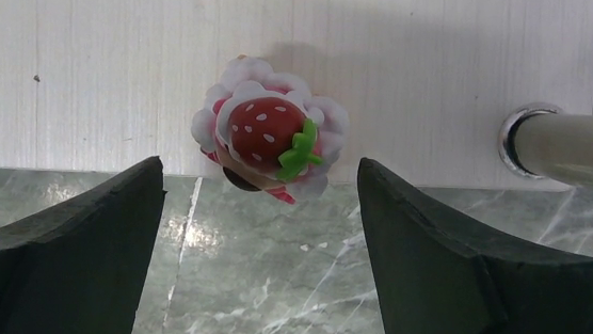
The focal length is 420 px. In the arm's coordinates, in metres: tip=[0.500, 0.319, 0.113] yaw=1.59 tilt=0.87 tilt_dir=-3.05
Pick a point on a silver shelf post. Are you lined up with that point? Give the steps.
Silver shelf post: at (555, 146)
Spot straight below the gripper: (268, 157)
Offset right in the picture: about 0.108 m
Offset up in the picture: about 0.007 m
Picture right, in the arm's axes = (cos(yaw), sin(yaw)) = (cos(1.59), sin(1.59)) = (-0.019, 1.000)
Picture up, in the arm's axes = (-sin(yaw), cos(yaw)) = (-1.000, -0.019)
Move = offset right * picture right + offset up * picture up = 0.108 * (-0.019, 1.000) + 0.007 * (-1.000, -0.019) = (-0.009, 0.108) m
New position = tip + move = (0.500, 0.319) + (-0.009, 0.108) = (0.491, 0.427) m
Distance to move = sqrt((-0.009)^2 + 0.108^2) = 0.108 m
Lined up (within 0.02 m)? 0.108 >= 0.02, so no
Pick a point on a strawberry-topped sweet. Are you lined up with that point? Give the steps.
Strawberry-topped sweet: at (269, 133)
Spot straight below the gripper: (268, 157)
Offset right in the picture: about 0.008 m
Offset up in the picture: about 0.014 m
Picture right, in the arm's axes = (cos(yaw), sin(yaw)) = (cos(1.59), sin(1.59)) = (-0.019, 1.000)
Picture up, in the arm's axes = (-sin(yaw), cos(yaw)) = (-1.000, -0.019)
Move = offset right * picture right + offset up * picture up = 0.008 * (-0.019, 1.000) + 0.014 * (-1.000, -0.019) = (-0.014, 0.008) m
New position = tip + move = (0.500, 0.319) + (-0.014, 0.008) = (0.486, 0.327) m
Distance to move = sqrt((-0.014)^2 + 0.008^2) = 0.016 m
Lined up (within 0.02 m)? 0.016 < 0.02, so yes
